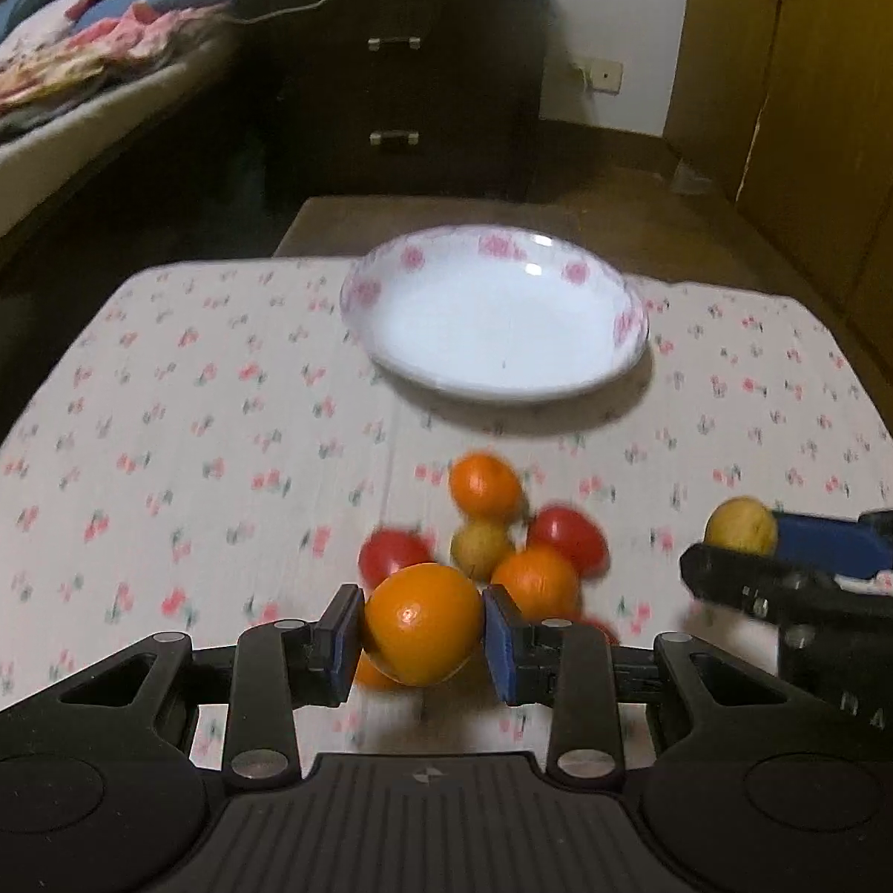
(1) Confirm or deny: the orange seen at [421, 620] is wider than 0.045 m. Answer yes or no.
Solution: no
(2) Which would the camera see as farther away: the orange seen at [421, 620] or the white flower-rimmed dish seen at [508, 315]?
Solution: the white flower-rimmed dish
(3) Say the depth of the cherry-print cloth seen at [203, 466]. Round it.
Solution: roughly 0.27 m
